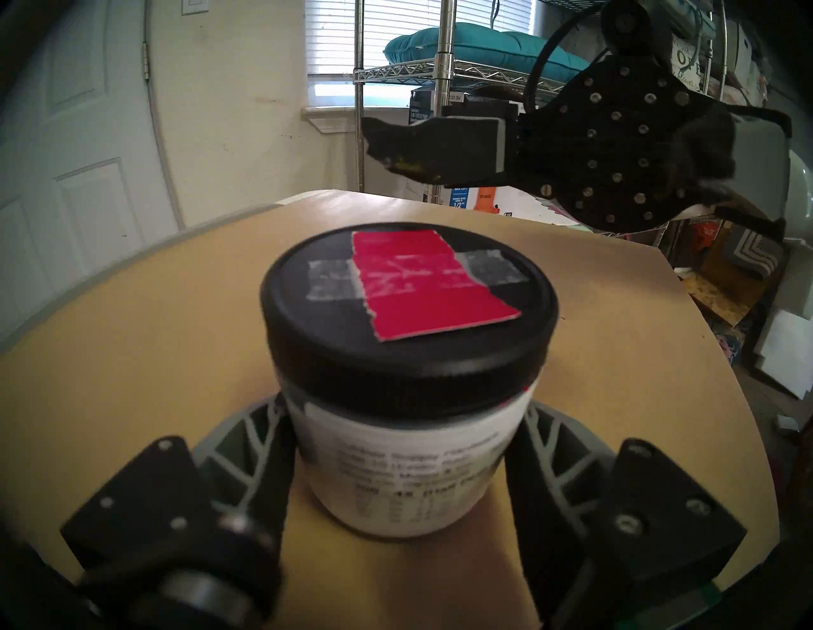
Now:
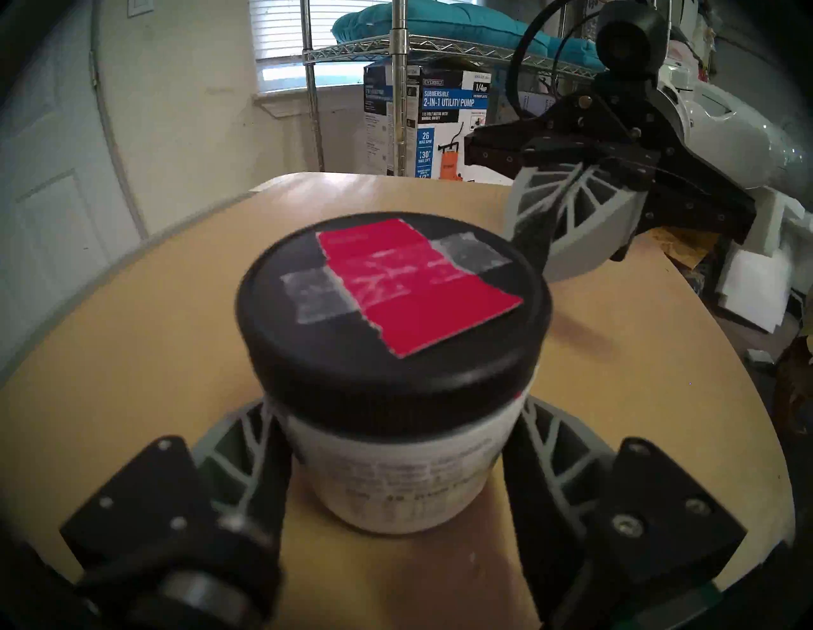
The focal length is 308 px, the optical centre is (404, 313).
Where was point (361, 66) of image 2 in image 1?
[409, 90]
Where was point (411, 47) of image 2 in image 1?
[455, 73]
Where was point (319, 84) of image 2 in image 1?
[367, 104]
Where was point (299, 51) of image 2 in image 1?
[350, 70]
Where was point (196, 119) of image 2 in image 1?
[243, 126]
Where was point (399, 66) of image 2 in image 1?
[442, 91]
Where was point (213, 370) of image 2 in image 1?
[170, 389]
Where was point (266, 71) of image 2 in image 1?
[317, 87]
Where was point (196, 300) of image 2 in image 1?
[181, 310]
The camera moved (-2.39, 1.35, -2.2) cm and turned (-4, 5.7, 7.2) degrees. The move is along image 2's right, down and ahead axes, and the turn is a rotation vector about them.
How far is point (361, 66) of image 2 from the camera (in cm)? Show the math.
Match in image 1: (409, 90)
Lens distortion: too large to triangulate
Estimated depth ≈ 85.4 cm
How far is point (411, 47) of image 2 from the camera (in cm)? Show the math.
Match in image 1: (455, 73)
Lens distortion: too large to triangulate
Estimated depth ≈ 47.2 cm
